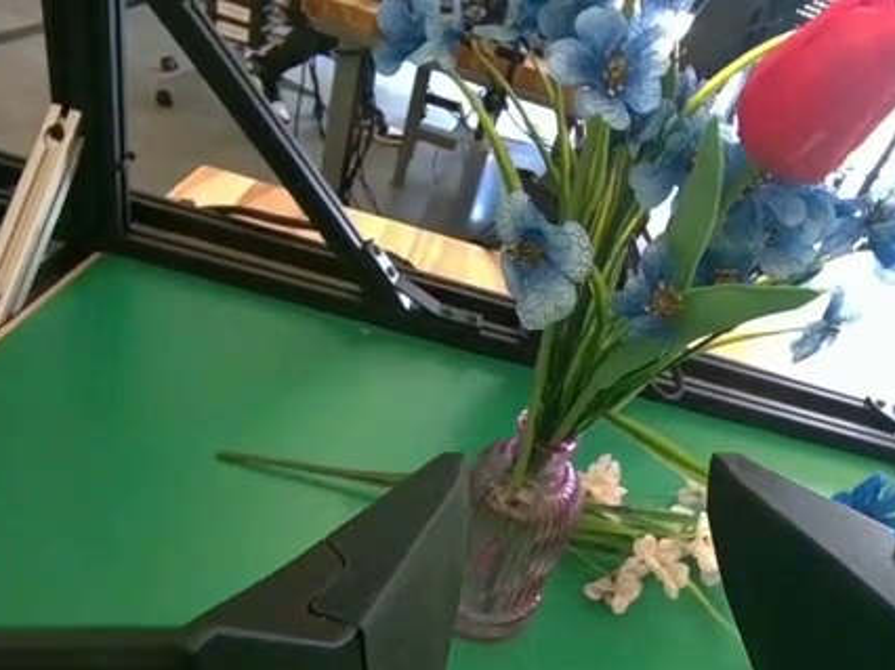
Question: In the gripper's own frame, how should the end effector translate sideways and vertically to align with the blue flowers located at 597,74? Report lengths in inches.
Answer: right 0.2; up 2.6

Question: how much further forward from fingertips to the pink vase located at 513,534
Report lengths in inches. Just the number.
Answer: 6.7

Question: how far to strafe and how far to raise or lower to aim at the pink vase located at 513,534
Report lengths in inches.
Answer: left 0.9; down 4.9

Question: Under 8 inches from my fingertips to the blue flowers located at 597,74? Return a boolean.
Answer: true

